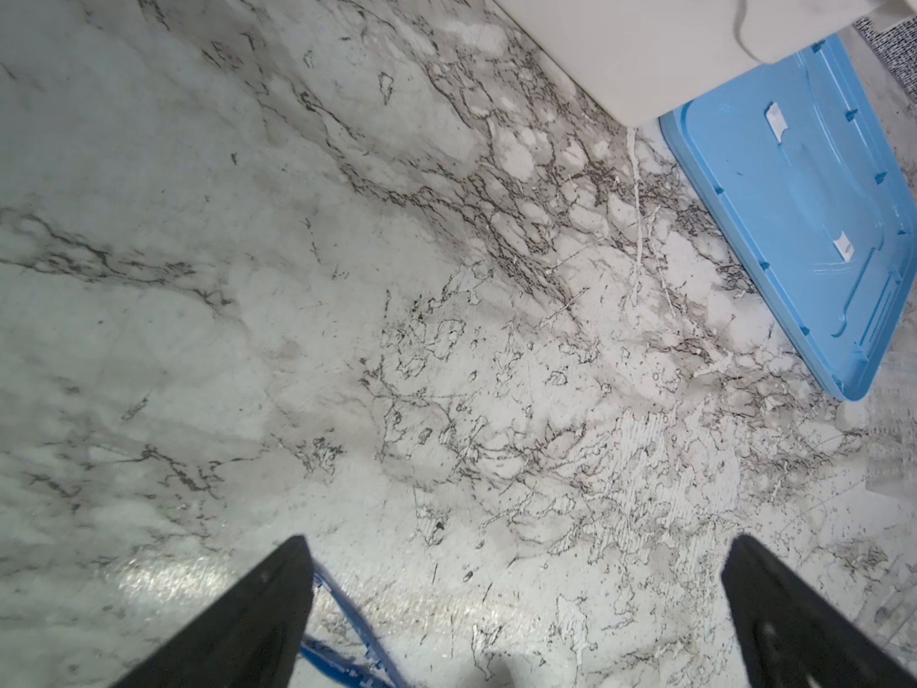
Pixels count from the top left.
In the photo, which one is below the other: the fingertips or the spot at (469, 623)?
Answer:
the spot at (469, 623)
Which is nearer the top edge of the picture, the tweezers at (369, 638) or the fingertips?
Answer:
the fingertips
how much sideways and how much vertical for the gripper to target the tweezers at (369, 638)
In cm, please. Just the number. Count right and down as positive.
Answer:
-7.2, 13.9
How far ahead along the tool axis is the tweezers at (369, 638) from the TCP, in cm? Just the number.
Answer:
6.1
